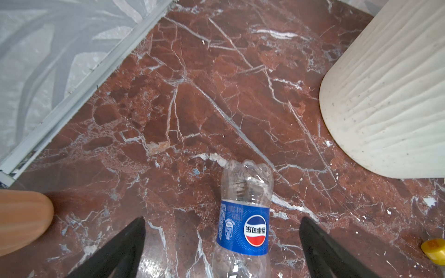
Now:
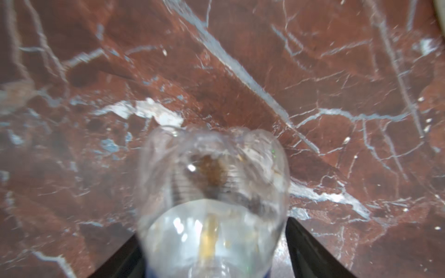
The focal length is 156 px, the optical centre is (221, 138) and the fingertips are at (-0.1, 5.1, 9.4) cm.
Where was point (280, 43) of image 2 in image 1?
[268, 137]
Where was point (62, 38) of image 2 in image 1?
[185, 128]
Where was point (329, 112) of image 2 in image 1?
[291, 166]
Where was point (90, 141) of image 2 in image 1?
[188, 168]
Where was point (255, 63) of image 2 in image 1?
[259, 143]
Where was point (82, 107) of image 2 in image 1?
[187, 154]
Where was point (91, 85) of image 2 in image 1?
[193, 145]
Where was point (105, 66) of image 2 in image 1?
[200, 139]
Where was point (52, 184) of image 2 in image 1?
[167, 186]
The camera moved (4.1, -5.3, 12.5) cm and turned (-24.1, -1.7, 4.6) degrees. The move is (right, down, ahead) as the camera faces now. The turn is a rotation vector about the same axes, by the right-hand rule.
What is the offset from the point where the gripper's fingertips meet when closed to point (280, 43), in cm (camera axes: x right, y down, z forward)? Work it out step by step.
Match in image 1: (268, 137)
Lens distortion: small, but non-square pixels can throw off triangulation
Depth ≈ 10.0 cm
Right of the camera ≈ 3.8 cm
Down from the camera ≈ -5.7 cm
From the fingertips = (right, down, depth) − fingertips = (3.8, -5.7, 10.0) − (-0.1, 5.1, 9.4) = (3.9, -10.8, 0.6) cm
Is that point where the fingertips would close? no
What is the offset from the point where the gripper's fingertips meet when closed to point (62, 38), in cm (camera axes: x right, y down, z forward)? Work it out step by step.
Match in image 1: (185, 128)
Lens distortion: small
With the camera's turn undone = (185, 128) rotated by (24.1, 1.7, -4.6) degrees = (182, 60)
Shift in x = 182 − 62 = 120 px
Pixels from centre = 182 − 221 = -39 px
Depth = (focal length × move right − pixels from centre × move ahead) / shift = (156 × 4.1 − (-39) × 12.5) / 120 = (639.6 − (-487.5)) / 120 = 1127.1 / 120 = 9.4 cm
Right of the camera ≈ -9.6 cm
Down from the camera ≈ -5.6 cm
From the fingertips = (right, down, depth) − fingertips = (-9.6, -5.6, 9.4) − (-0.1, 5.1, 9.4) = (-9.5, -10.7, 0.0) cm
Is that point where the fingertips would close? no
